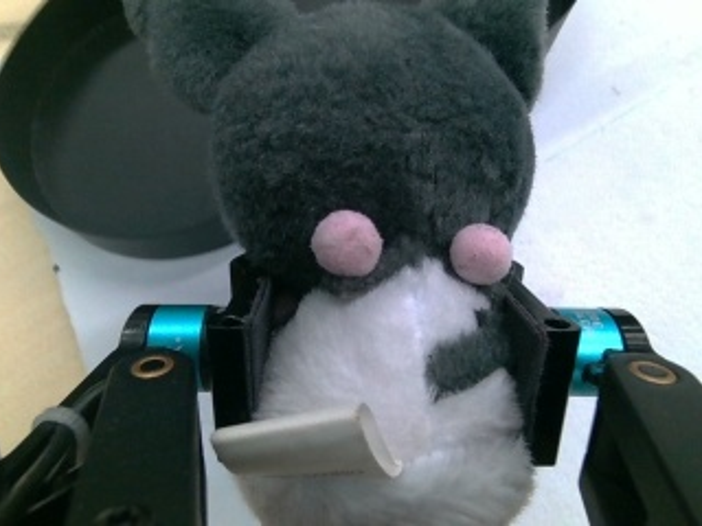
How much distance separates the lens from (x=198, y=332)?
0.08m

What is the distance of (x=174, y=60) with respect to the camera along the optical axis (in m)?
0.08

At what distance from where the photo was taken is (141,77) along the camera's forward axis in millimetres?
240

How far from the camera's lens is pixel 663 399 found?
65mm

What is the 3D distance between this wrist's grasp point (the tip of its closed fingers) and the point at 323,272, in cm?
3.4

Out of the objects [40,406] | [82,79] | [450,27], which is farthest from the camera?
[82,79]

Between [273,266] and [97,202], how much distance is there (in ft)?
0.57

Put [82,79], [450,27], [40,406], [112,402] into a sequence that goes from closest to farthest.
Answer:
[112,402] → [450,27] → [40,406] → [82,79]

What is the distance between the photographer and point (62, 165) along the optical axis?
224mm

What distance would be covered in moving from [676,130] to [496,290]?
204mm

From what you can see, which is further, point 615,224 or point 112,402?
point 615,224

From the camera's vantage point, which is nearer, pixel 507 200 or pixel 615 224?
pixel 507 200

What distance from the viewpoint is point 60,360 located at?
0.21 meters

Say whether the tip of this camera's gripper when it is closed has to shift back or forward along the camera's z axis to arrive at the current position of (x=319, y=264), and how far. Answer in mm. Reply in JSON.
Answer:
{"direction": "back", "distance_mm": 33}

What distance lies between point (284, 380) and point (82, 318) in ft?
0.54

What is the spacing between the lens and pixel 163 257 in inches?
8.21

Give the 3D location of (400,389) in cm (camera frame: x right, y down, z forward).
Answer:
(0.8, 2.0, 7.5)

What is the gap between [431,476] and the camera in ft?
0.24

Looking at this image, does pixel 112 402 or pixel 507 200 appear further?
pixel 507 200

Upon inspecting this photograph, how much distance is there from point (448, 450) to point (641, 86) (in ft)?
0.78

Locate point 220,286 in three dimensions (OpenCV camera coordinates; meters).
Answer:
(-0.058, 0.010, 0.208)

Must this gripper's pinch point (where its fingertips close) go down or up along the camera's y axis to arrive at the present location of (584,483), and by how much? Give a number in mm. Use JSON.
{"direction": "down", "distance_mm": 28}

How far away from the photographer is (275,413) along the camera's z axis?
0.08m

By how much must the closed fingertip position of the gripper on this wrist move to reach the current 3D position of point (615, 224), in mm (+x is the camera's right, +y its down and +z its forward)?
(114, -25, 103)

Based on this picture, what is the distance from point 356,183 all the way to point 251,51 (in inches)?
1.20

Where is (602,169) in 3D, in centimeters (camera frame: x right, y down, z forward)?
(11.6, -4.3, 22.6)

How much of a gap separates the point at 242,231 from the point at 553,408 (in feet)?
0.20
